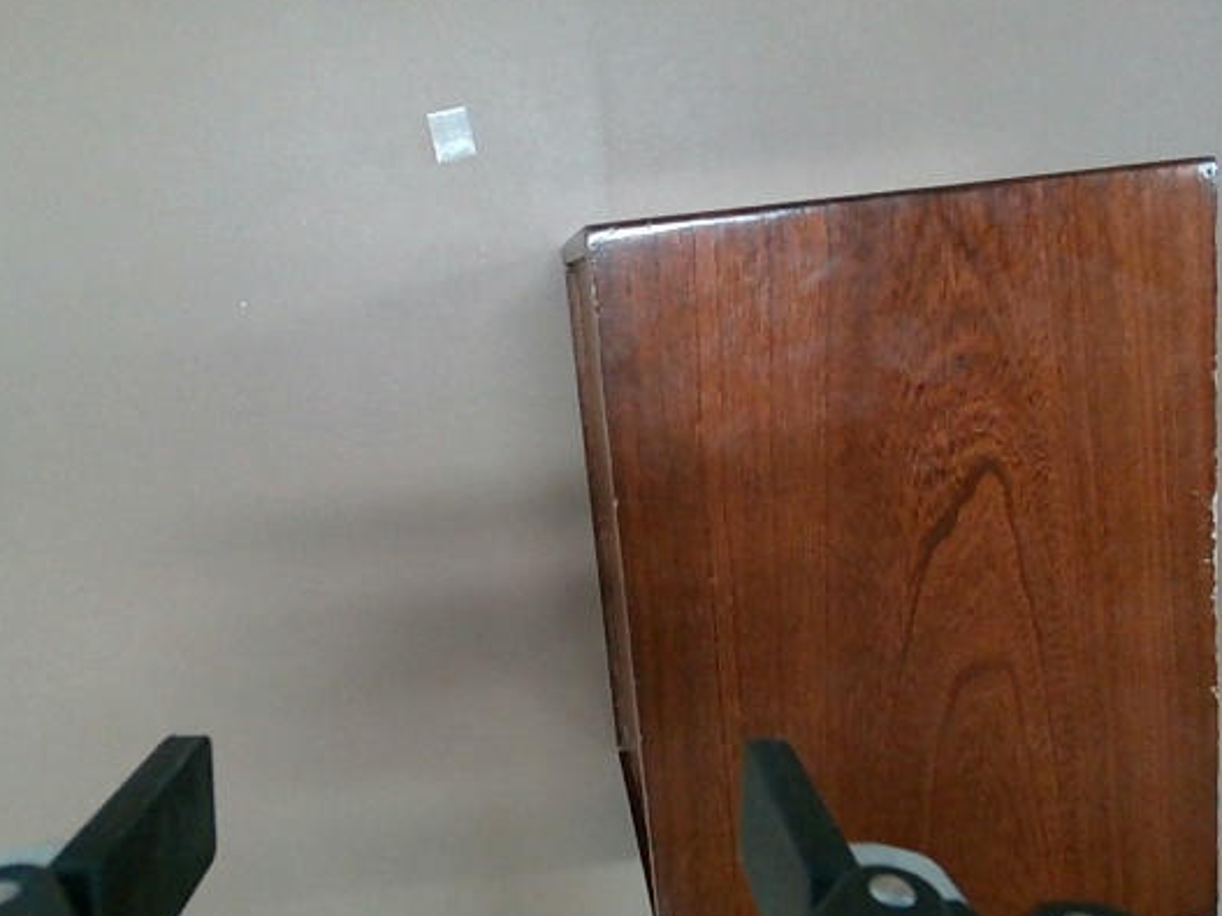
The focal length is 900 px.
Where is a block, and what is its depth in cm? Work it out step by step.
Location: (903, 427)
Opposite edges: (887, 196), (960, 883)
Span in pixels = √((960 - 887)² + (883 - 196)²) = 691 px
Actual span ≈ 30.5 cm
Depth = focal length × actual span / span in pixels = 900 × 30.5 / 691 = 39.7 cm
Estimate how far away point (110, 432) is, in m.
0.57
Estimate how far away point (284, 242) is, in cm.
55.5
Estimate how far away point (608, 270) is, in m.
0.36
